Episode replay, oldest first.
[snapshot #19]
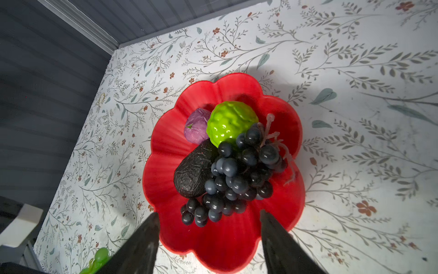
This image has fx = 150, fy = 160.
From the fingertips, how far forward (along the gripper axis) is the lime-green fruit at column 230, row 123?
About 115mm along the axis.
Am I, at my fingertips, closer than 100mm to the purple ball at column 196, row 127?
no
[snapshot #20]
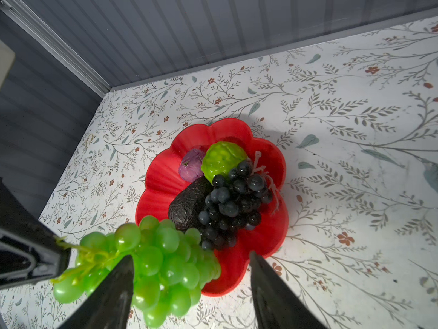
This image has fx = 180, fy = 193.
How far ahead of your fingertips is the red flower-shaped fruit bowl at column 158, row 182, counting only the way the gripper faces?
Around 243mm to go.
